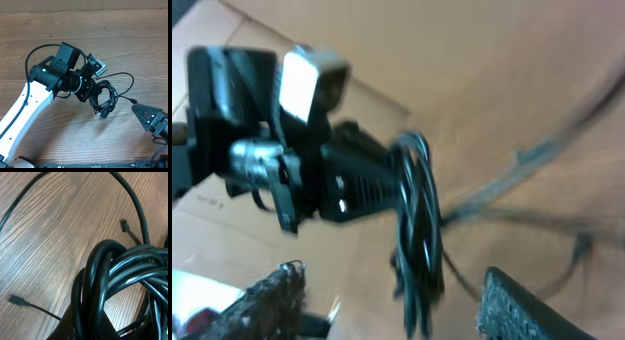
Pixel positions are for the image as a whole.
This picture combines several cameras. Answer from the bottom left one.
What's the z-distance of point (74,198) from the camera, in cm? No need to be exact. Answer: 35 cm.
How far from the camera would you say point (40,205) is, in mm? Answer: 311 mm.
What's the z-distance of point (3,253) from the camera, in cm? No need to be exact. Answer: 27 cm.
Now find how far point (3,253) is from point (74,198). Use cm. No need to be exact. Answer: 19 cm.
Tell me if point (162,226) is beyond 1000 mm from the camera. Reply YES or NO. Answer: NO.
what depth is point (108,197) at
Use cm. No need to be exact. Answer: 39 cm.
